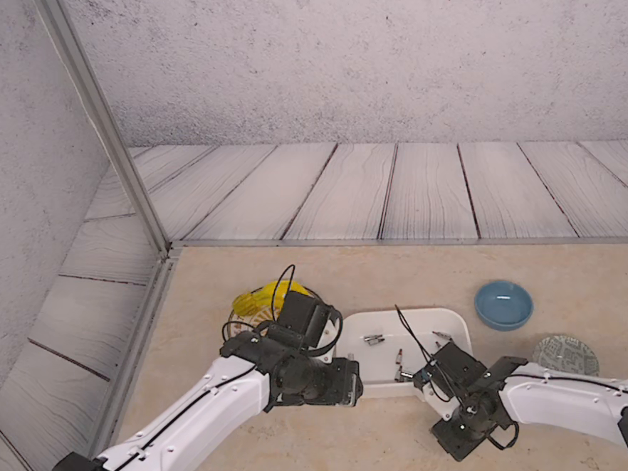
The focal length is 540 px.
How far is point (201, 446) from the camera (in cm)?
50.0
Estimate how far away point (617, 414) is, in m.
0.52
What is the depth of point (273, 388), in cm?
59.6
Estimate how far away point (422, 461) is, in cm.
90.3
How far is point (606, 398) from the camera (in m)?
0.54
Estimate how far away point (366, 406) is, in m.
0.97
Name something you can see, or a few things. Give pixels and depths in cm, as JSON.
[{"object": "blue bowl", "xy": [505, 307], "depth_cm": 109.2}]
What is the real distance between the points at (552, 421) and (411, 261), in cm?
64.4
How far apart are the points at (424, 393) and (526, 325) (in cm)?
31.0
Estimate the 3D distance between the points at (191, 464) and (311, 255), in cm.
76.9
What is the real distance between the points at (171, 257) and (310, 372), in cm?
69.6
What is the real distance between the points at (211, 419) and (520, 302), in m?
0.73
